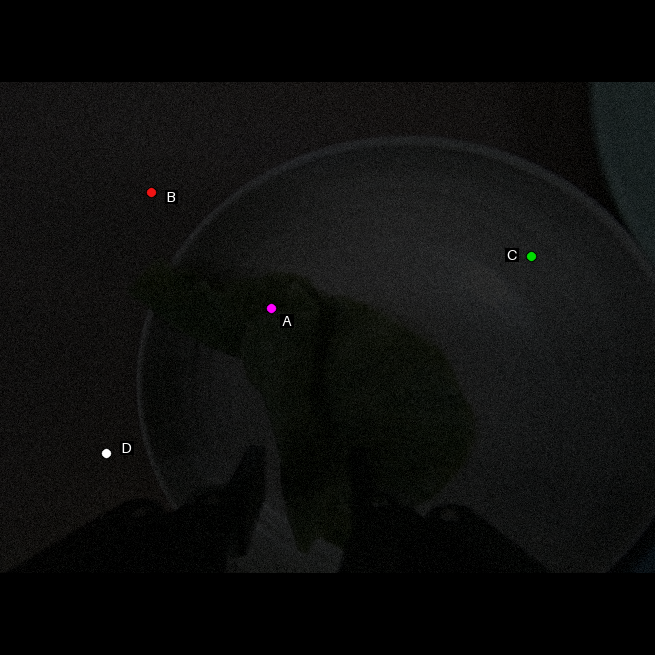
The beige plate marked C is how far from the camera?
13.7 centimeters
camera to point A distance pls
14.5 centimeters
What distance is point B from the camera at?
16.5 centimeters
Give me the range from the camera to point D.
20.0 centimeters
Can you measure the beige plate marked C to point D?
21.3 centimeters
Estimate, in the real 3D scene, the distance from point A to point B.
7.5 centimeters
